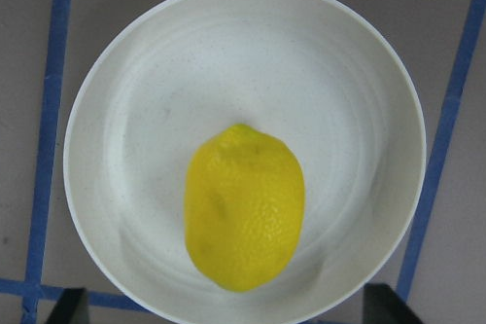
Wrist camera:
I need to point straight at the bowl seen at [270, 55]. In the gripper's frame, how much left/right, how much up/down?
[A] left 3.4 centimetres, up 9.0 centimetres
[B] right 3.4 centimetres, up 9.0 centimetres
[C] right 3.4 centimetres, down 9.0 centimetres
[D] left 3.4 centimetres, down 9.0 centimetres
B

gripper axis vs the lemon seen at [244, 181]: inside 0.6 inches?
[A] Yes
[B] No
B

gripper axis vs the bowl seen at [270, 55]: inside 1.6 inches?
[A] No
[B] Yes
A

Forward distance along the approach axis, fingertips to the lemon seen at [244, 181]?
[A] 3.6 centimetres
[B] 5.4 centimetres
B

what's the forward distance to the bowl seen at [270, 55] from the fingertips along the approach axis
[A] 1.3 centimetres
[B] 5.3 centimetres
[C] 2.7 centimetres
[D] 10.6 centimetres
D

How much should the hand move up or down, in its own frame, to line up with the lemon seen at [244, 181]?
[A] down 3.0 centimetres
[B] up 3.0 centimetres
B

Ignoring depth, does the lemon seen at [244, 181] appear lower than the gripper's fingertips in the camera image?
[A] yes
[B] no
B

